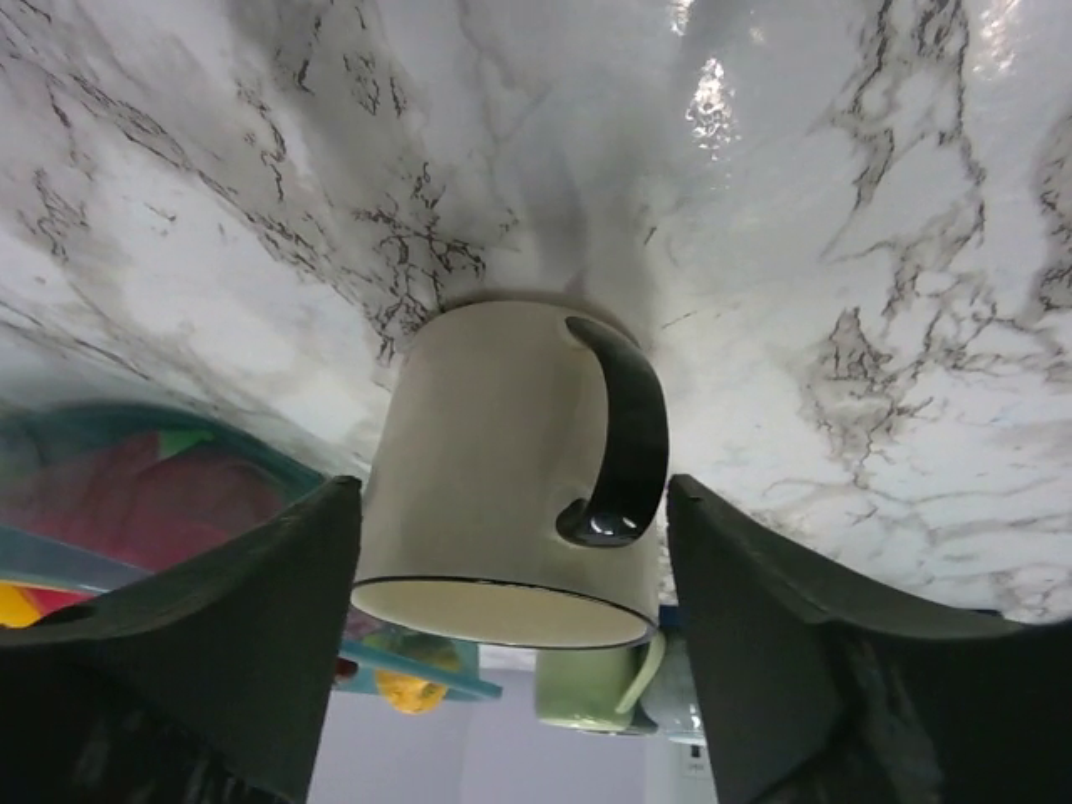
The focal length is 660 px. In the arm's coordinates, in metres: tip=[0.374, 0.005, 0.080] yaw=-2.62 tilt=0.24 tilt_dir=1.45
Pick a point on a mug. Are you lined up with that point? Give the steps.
Mug: pixel (520, 478)
Going straight down, the gripper lands at: (551, 265)
Offset right in the picture ≈ 0.000 m
Offset up in the picture ≈ -0.008 m
Picture right, in the arm's axes = (cos(yaw), sin(yaw)) = (cos(-2.62), sin(-2.62)) = (-0.867, -0.498)
Picture up, in the arm's axes = (-sin(yaw), cos(yaw)) = (0.498, -0.867)
Move = offset right × picture right + offset up × picture up = 0.000 × (-0.867, -0.498) + (-0.008) × (0.498, -0.867) = (-0.004, 0.007) m
Goal = tip + move = (0.374, 0.005) + (-0.004, 0.007) = (0.370, 0.012) m
Distance to move = √((-0.004)² + 0.007²) = 0.008 m
Lined up (within 0.02 m)? 0.008 < 0.02, so yes
